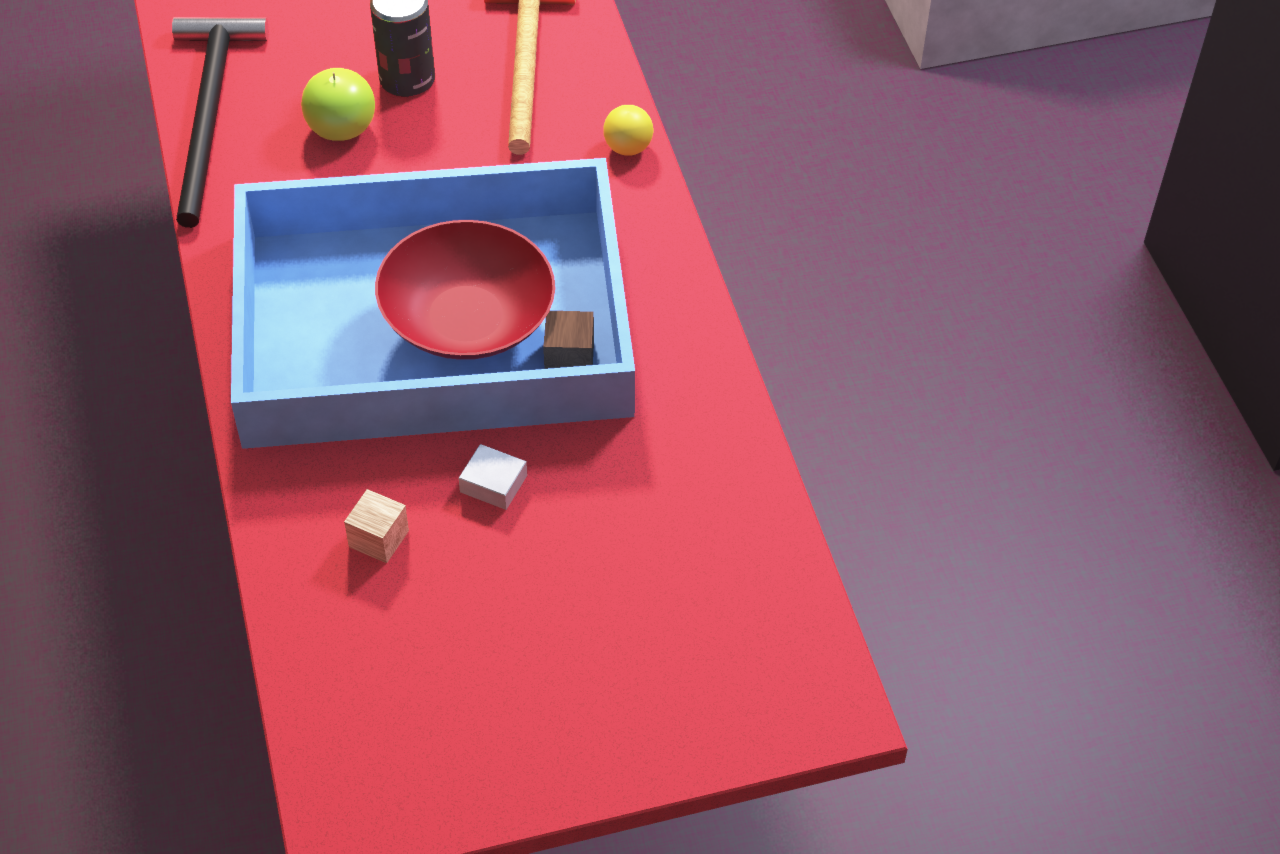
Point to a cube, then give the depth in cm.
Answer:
[376,526], 195.4 cm

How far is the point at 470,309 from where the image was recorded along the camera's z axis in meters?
2.144

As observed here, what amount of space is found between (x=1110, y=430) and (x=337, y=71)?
1.334 m

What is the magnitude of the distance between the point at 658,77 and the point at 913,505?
3.168ft

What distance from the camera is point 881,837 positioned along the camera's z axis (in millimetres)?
2619

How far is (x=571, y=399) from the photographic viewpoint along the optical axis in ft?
6.751

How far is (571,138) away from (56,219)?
1266 millimetres

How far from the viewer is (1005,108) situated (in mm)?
3443

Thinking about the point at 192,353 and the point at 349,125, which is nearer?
the point at 349,125

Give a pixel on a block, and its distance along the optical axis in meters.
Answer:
[568,339], 2.086 meters

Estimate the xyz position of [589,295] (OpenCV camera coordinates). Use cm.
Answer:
(-5.4, -14.1, 218.8)

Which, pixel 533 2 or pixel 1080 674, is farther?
pixel 1080 674

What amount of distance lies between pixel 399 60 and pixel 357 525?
2.081ft

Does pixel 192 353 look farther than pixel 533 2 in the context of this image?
Yes

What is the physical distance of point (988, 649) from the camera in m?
2.792

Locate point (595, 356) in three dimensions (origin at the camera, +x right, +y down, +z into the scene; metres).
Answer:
(-0.047, -0.074, 2.137)

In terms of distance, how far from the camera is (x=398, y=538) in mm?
1984

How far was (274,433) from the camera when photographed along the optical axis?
6.722 ft

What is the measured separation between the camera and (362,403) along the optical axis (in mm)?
2026
